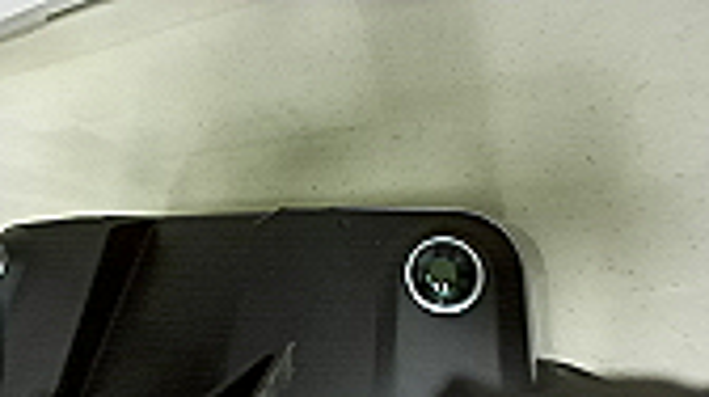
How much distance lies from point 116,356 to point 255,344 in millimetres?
198

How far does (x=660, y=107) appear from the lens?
513mm

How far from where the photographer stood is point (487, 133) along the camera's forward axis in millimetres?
590

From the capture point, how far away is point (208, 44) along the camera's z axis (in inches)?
33.80

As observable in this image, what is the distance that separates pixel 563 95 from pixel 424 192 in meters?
0.248

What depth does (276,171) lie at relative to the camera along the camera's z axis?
71.2 centimetres

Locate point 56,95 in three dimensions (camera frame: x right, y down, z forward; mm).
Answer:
(-800, -278, 1029)

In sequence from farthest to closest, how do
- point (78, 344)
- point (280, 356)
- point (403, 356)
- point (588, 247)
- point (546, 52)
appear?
1. point (546, 52)
2. point (588, 247)
3. point (78, 344)
4. point (403, 356)
5. point (280, 356)

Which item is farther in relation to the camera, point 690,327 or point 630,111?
point 630,111

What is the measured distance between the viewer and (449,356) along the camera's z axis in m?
0.260

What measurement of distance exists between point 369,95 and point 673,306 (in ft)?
1.717

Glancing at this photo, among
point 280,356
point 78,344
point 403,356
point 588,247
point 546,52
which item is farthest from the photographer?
point 546,52

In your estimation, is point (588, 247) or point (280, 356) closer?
point (280, 356)

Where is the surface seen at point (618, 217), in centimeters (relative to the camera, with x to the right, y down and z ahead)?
(34.4, 2.5, 49.6)

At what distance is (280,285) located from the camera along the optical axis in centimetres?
32.2

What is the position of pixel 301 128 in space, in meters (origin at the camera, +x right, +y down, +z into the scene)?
(-0.097, -0.130, 0.715)

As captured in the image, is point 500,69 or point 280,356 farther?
point 500,69

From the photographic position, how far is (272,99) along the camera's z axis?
0.759 metres

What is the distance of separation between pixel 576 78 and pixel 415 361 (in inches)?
19.82

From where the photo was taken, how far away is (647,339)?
451 mm

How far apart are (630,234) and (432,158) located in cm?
28.2

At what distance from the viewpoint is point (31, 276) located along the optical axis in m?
0.442

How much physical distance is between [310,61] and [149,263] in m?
0.485
